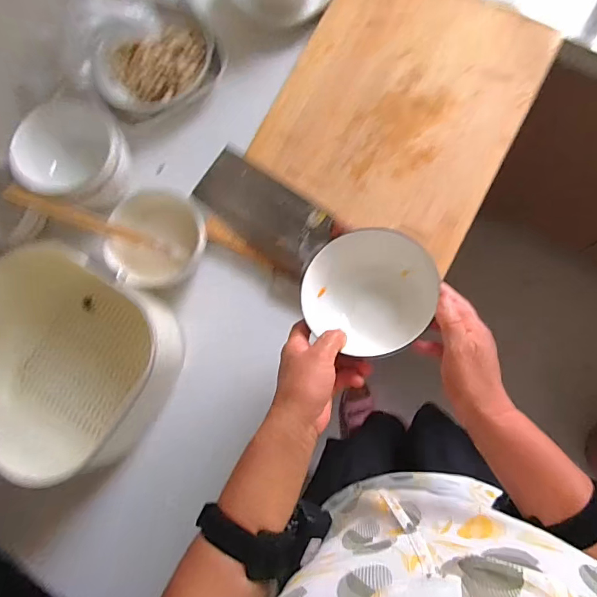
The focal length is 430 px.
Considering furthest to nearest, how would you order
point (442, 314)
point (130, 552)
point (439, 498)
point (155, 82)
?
point (155, 82) > point (130, 552) > point (442, 314) > point (439, 498)

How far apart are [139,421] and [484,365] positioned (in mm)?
408

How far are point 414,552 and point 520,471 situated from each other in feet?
0.416

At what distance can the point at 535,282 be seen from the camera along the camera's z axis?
79.44 inches

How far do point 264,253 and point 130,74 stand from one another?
35.9 centimetres

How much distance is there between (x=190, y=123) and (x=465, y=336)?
1.782ft

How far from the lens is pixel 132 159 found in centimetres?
68.2

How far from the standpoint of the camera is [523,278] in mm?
2048

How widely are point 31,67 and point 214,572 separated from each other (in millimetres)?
757

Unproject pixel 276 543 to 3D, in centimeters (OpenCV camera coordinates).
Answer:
(-1.5, 20.1, 35.1)

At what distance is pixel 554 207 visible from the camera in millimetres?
1866

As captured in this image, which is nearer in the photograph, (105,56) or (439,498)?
(439,498)

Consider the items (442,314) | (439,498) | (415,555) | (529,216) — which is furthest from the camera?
(529,216)

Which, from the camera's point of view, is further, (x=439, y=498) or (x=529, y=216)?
(x=529, y=216)

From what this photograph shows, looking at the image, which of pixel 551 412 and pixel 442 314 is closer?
pixel 442 314

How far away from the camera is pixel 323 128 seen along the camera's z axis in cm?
63.0

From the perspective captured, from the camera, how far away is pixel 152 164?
2.279 feet

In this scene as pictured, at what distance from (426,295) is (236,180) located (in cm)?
33.2

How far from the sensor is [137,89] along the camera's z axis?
0.681m

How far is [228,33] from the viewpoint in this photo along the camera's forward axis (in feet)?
2.178

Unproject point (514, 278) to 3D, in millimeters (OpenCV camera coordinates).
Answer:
(1103, -97, 2080)

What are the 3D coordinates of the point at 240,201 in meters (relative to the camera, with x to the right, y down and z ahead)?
(-0.078, -0.138, 0.627)

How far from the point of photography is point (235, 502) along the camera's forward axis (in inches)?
13.85
